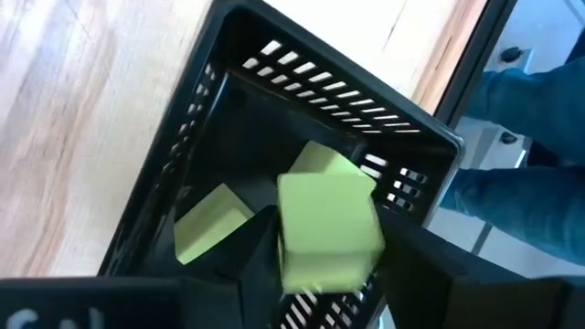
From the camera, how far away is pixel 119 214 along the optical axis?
135 millimetres

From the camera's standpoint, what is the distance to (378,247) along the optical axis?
0.288 ft

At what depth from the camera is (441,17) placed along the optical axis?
0.170 m

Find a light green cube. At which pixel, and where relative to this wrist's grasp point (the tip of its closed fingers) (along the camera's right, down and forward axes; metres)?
[328, 229], offset (0.000, -0.001, -0.022)

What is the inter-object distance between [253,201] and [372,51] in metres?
0.103

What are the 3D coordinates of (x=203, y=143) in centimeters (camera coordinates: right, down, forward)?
(-4.3, -1.1, 13.9)

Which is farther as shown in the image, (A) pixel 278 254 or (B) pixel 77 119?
(B) pixel 77 119

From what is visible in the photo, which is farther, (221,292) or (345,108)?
(345,108)

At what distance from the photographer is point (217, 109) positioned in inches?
5.40

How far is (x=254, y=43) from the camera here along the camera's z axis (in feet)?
0.328

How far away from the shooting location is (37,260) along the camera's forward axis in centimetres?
12.8

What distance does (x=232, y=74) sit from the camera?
0.136 m

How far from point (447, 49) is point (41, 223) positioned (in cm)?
22.7

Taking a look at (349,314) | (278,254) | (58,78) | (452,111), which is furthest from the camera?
(452,111)

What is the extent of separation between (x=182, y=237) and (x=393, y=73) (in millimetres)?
139

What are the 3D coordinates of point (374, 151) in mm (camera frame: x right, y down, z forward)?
(43, -9, 161)

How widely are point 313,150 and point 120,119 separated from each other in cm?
8.7

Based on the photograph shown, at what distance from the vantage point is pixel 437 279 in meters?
0.061
